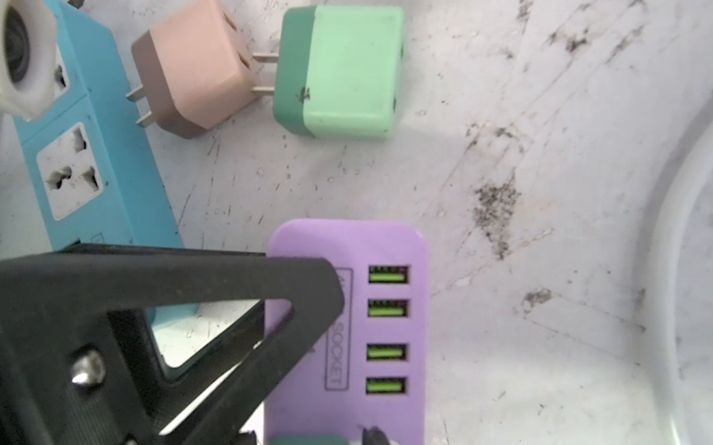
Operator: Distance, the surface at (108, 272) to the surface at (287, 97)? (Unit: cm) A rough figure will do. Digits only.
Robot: 9
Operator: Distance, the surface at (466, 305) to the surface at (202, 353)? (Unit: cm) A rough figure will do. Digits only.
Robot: 10
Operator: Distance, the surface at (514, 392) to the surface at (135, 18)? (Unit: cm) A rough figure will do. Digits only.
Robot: 24
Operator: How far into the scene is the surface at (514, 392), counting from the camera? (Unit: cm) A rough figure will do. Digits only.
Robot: 14
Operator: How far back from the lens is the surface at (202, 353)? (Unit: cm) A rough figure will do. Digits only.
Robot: 12
